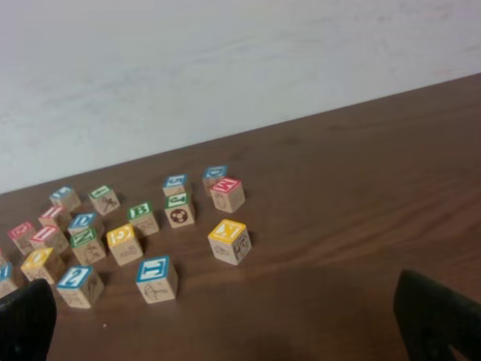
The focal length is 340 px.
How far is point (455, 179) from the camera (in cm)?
36.2
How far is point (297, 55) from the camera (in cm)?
55.8
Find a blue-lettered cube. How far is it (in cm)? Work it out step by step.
Pixel: (156, 280)
Endpoints: (152, 258), (161, 300)
Span in pixels = √((161 − 152)² + (300 − 258)²) = 43 px
Real span ≈ 4.0 cm
Depth = focal length × real span ÷ span in pixels = 340 × 4.0 ÷ 43 = 31.6 cm
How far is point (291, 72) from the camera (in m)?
0.572
